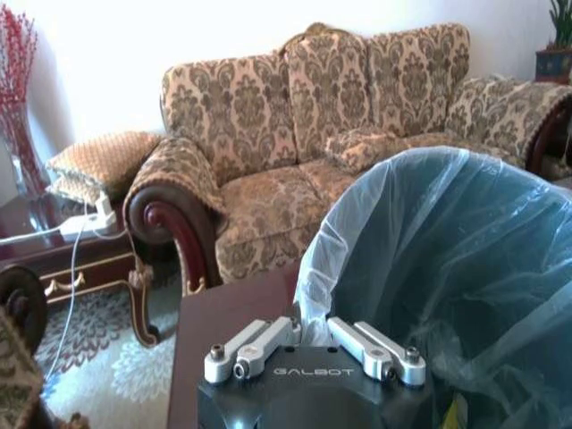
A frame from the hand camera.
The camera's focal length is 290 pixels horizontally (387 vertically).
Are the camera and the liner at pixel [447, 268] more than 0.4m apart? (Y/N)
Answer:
N
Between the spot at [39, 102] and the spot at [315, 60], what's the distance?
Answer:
1.67m
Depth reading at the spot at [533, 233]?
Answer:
0.25m
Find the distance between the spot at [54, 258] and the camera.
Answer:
1.22m
